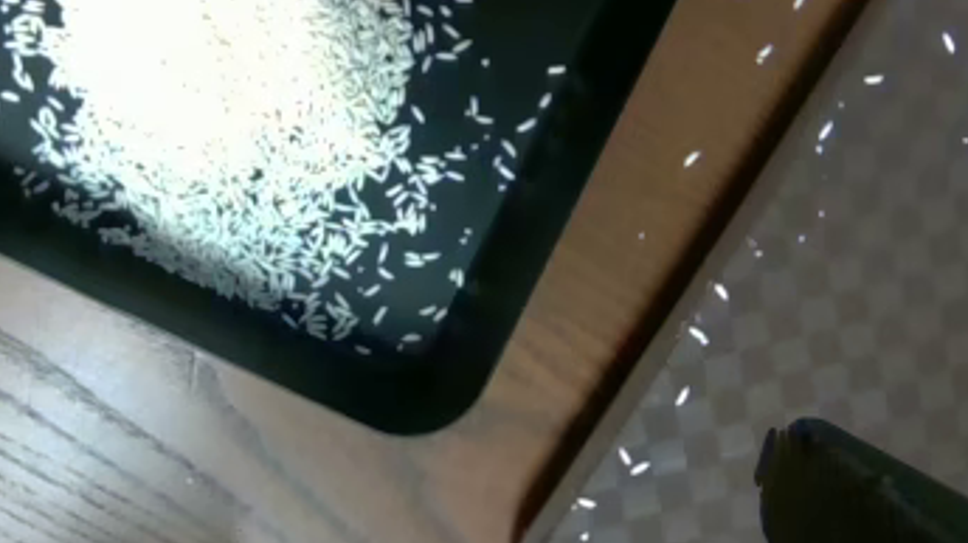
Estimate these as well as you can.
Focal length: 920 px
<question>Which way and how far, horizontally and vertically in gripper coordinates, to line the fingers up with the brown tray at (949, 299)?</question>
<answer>right by 0.212 m, down by 0.116 m</answer>
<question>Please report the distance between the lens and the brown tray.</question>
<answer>about 0.321 m</answer>
